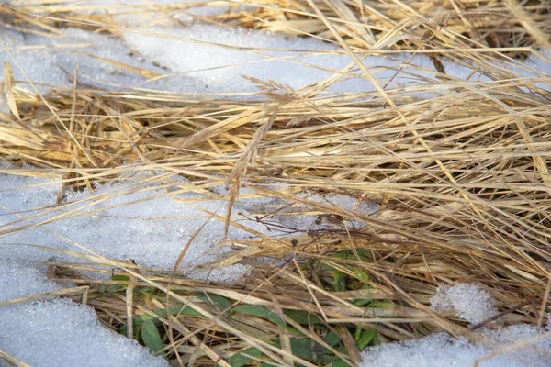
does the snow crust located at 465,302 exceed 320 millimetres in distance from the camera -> yes
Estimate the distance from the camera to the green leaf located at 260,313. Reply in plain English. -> About 748 millimetres from the camera.
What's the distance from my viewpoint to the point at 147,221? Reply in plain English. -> Roughly 853 millimetres from the viewpoint.
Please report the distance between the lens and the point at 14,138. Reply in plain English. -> Maybe 945 millimetres.
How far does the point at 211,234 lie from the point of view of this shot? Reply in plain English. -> Around 835 millimetres.
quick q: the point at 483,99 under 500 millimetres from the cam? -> no
